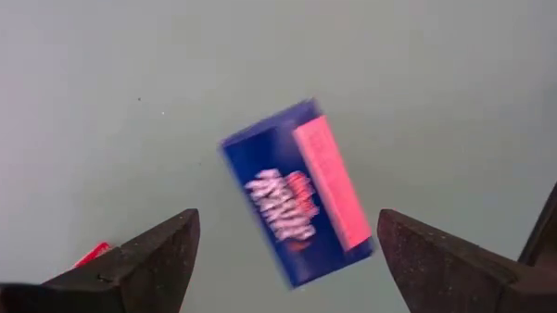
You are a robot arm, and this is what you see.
The TCP reaches the blue cereal box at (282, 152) after a tool-frame translation of 3 millimetres to the left, 21 millimetres up and 17 millimetres forward.
